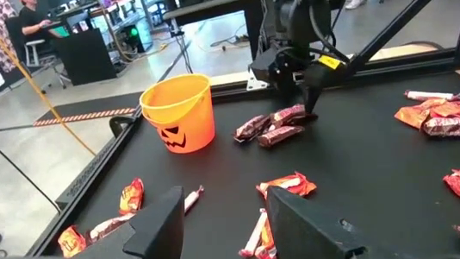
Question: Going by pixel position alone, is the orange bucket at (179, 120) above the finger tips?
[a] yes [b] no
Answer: a

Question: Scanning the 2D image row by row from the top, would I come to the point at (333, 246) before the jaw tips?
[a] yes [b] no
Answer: b

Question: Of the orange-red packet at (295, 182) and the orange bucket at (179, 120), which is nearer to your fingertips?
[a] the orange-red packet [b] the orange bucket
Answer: a

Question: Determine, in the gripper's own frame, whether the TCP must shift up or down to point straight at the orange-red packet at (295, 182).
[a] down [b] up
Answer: a

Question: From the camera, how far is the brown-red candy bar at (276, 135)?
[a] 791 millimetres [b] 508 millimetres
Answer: b

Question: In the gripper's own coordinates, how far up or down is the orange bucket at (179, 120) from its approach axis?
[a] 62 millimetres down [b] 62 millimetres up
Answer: a

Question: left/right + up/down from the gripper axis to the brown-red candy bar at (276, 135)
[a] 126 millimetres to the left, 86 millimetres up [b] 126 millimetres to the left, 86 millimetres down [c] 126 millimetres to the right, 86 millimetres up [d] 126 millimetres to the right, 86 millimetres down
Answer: d

